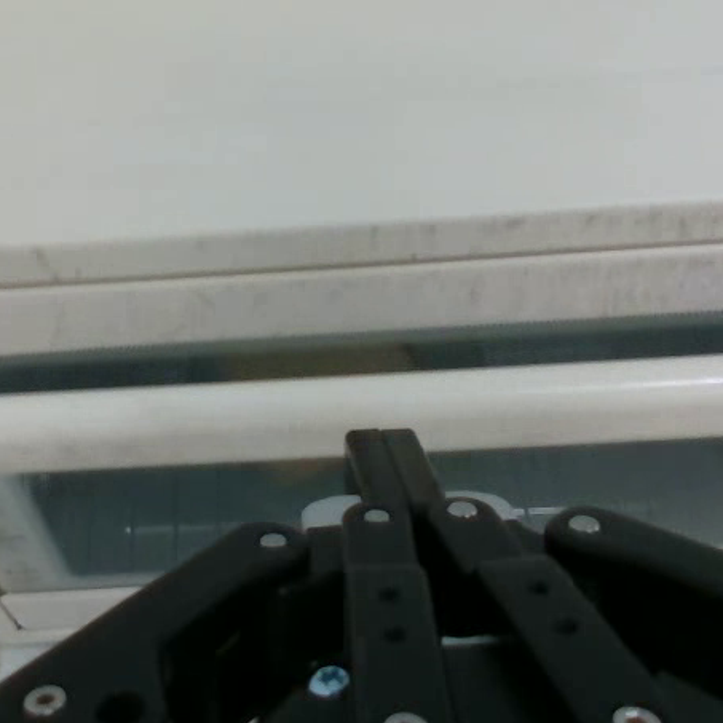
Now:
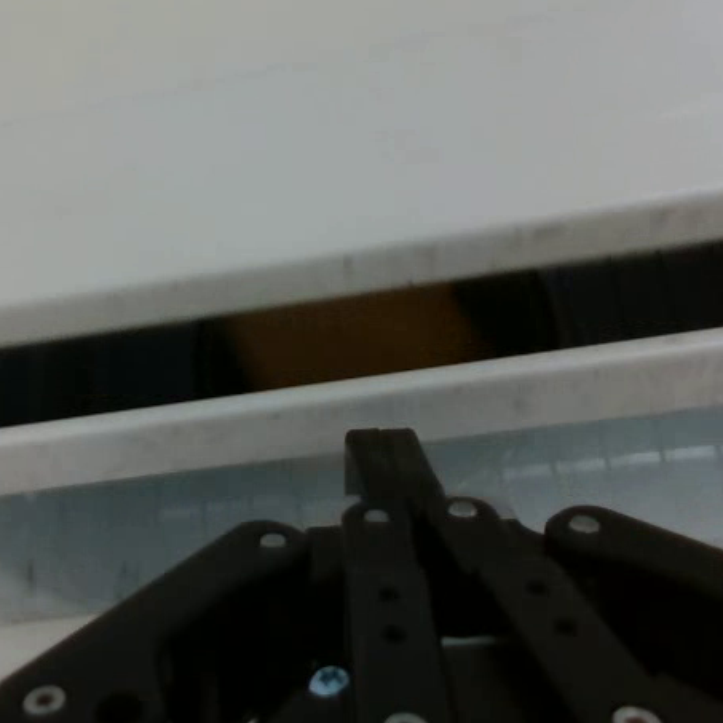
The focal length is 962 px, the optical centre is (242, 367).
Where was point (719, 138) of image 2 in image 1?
[631, 173]
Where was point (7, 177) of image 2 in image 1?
[118, 157]
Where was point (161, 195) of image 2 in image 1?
[238, 178]
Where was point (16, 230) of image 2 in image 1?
[126, 192]
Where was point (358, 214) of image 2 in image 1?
[383, 200]
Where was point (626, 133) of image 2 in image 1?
[570, 165]
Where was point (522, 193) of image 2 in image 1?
[499, 196]
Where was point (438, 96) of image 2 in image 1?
[440, 132]
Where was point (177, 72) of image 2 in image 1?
[249, 100]
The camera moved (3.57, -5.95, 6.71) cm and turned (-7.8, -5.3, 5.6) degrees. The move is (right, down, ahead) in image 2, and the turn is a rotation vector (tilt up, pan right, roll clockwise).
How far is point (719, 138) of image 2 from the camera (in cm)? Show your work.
Match in image 1: (631, 173)
Lens distortion: small
Without the rotation = (631, 173) rotated by (7.8, 5.3, -5.6) degrees = (728, -25)
Shift in y = -25 - 138 = -163 px
Pixels from centre = -25 - 367 = -392 px
Depth = (focal length × move down - pixels from centre × move ahead) / shift = (962 × (-5.95) - (-392) × 6.71) / (-163) = (-5723.9 - (-2630.32)) / (-163) = -3093.58 / (-163) = 19.0 cm
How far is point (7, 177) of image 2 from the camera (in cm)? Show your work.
Match in image 1: (118, 157)
Lens distortion: small
Without the rotation = (118, 157) rotated by (7.8, 5.3, -5.6) degrees = (178, 27)
Shift in x = 178 - 7 = 171 px
Pixels from centre = 178 - 242 = -64 px
Depth = (focal length × move right - pixels from centre × move ahead) / shift = (962 × 3.57 - (-64) × 6.71) / 171 = (3434.34 - (-429.44)) / 171 = 3863.78 / 171 = 22.6 cm
